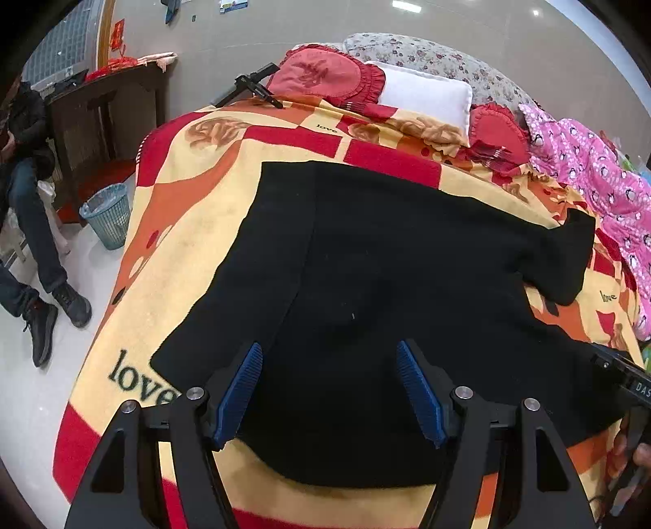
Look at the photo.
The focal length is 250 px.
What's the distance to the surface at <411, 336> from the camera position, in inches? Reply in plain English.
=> I'd say 6.2 inches.
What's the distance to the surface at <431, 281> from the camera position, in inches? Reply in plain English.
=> I'd say 7.4 inches.
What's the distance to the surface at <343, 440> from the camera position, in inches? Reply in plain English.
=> I'd say 4.5 inches.
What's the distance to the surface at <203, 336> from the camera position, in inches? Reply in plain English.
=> I'd say 5.4 inches.
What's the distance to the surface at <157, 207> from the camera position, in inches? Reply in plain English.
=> I'd say 13.6 inches.
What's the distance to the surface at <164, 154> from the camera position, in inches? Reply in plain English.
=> I'd say 15.4 inches.
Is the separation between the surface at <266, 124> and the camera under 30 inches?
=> yes
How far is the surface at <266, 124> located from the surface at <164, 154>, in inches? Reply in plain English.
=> It's about 9.2 inches.
